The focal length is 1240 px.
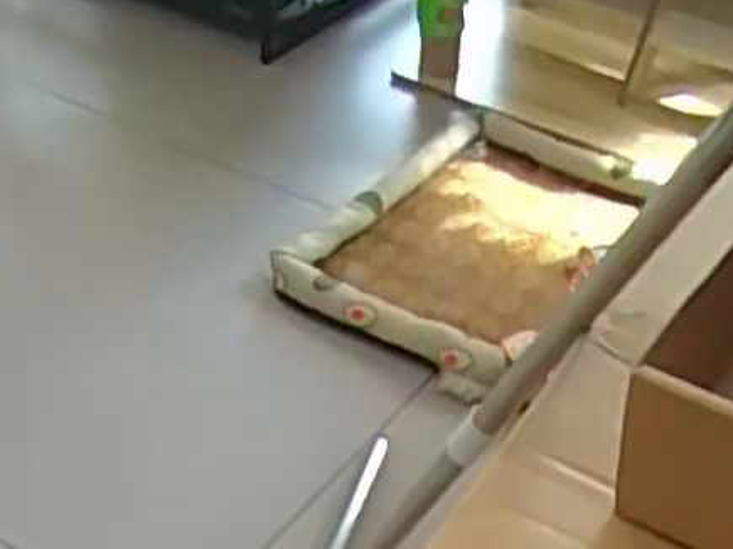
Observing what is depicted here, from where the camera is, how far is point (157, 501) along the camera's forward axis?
138.8cm

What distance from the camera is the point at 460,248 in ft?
4.678

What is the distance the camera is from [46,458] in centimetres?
140.2

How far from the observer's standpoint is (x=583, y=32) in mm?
1906

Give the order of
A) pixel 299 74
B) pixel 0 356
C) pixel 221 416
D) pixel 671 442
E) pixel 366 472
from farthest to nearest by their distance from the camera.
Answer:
pixel 299 74 > pixel 0 356 > pixel 221 416 > pixel 366 472 > pixel 671 442

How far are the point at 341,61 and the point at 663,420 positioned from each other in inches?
56.62

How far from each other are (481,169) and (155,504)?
0.563 metres

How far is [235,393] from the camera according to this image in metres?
1.392

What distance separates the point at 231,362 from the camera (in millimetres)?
1396

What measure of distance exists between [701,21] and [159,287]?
75.3 centimetres

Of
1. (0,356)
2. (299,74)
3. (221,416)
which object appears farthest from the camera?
(299,74)

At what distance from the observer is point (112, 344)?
1.442 metres

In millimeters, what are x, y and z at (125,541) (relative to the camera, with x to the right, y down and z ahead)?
(-269, 298, 1381)

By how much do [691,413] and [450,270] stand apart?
3.021 ft

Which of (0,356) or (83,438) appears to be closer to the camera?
(83,438)

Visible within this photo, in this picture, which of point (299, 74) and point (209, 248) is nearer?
point (209, 248)

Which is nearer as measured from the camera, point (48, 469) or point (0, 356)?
point (48, 469)

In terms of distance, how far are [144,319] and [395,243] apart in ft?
1.013

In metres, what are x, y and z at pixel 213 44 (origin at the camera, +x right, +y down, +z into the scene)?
(-0.222, -0.333, 1.818)

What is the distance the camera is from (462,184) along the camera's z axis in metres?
1.537

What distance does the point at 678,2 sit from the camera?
155.8cm

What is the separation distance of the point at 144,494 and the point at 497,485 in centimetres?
91.7

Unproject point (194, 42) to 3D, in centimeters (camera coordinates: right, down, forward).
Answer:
(-25.7, -34.7, 187.8)
